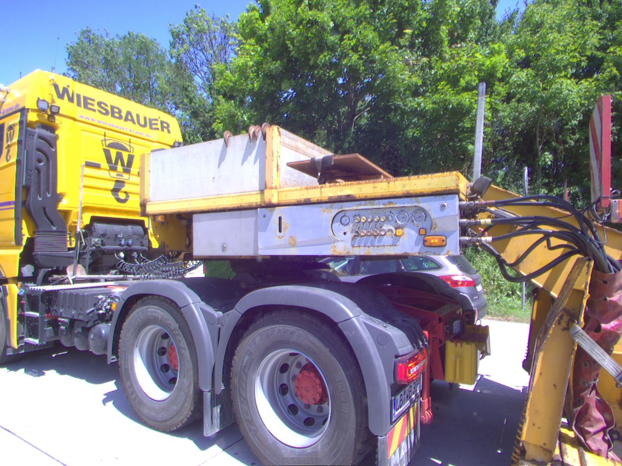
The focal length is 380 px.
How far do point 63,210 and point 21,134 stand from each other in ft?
3.18

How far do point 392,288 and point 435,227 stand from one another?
5.63ft

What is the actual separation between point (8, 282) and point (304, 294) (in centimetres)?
367

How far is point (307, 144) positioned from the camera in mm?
2602

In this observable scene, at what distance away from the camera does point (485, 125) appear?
2.27 metres

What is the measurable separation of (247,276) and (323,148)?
48.5 inches

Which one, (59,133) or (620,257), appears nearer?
(620,257)

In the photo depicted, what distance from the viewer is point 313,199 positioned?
2.33 meters

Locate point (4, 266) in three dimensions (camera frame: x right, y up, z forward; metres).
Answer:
(-3.67, -0.39, 4.57)

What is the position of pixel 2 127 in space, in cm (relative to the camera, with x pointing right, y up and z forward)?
(-390, 128, 485)

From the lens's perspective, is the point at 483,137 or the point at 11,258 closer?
the point at 483,137

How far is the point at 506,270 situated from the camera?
2062mm

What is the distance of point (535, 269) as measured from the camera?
7.17 ft

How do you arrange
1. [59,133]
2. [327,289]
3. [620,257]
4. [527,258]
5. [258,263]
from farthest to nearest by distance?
[59,133], [327,289], [258,263], [527,258], [620,257]

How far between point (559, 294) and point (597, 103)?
1.00 metres

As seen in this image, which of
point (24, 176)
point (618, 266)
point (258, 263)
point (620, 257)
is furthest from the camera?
point (24, 176)

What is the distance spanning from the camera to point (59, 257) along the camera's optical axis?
15.6 ft

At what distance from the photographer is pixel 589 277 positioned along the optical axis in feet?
6.39

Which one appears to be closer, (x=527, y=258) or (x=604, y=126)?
(x=604, y=126)

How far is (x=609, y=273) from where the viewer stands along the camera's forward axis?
167 cm

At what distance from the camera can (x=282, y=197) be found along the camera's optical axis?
7.68ft

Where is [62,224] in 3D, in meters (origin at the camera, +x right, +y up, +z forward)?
(-3.13, 0.11, 4.82)

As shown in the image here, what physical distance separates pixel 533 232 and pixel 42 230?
5.18 meters
